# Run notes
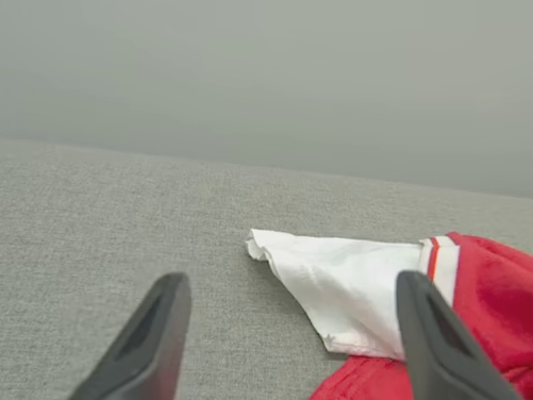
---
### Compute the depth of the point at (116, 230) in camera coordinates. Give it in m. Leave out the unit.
0.319

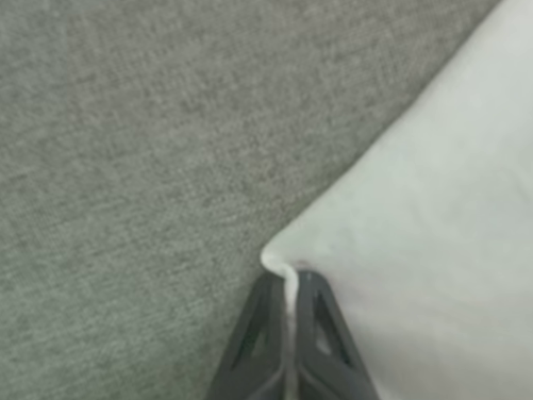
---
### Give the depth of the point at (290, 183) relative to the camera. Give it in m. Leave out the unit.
0.084

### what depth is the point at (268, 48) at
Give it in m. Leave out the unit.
0.084

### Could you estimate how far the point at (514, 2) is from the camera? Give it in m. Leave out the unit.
0.084

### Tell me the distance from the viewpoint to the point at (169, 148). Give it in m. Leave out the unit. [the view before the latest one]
0.696

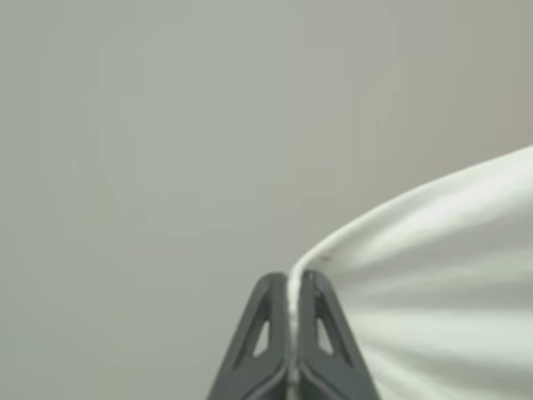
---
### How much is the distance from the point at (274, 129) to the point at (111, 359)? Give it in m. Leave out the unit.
0.171

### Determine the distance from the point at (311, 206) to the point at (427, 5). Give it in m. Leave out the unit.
0.121

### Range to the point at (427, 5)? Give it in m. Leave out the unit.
0.283

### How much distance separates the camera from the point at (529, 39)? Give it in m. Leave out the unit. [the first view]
0.642

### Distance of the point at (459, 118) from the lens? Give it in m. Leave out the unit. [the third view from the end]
0.691

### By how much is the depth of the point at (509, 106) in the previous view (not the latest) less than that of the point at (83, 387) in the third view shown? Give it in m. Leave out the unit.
0.230

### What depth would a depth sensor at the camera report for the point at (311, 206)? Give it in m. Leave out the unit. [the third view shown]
0.299

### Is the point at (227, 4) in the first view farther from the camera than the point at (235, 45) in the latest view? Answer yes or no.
Yes.

